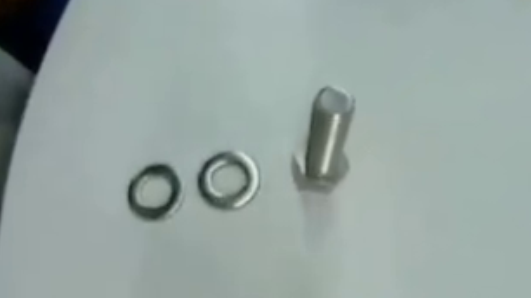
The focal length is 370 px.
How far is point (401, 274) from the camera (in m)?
0.197
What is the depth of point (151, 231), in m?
0.195
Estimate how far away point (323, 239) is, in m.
0.202
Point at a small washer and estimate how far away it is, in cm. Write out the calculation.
Pixel: (228, 158)
Opposite edges: (198, 180), (259, 180)
Size in pixels = 259 - 198 = 61 px
Actual size ≈ 3.6 cm
Depth = focal length × actual size / size in pixels = 370 × 3.6 / 61 = 21.8 cm
